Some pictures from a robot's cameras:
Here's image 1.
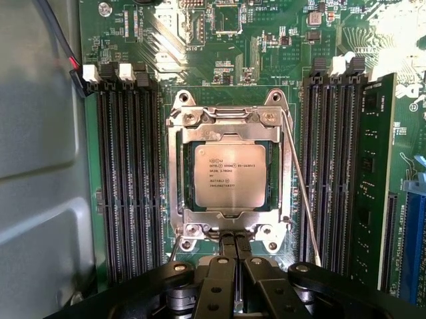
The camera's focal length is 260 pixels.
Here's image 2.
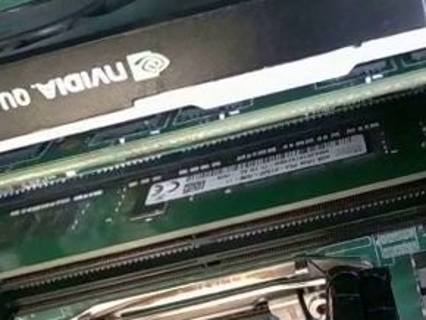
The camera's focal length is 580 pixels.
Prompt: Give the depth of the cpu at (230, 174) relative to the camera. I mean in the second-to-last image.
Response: 0.157 metres

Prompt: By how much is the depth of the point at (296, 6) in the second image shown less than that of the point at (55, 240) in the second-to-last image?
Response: 0.076 metres

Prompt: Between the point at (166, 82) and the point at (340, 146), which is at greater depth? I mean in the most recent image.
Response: The point at (340, 146)

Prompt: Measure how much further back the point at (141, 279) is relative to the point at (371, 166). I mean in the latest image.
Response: 0.053 metres

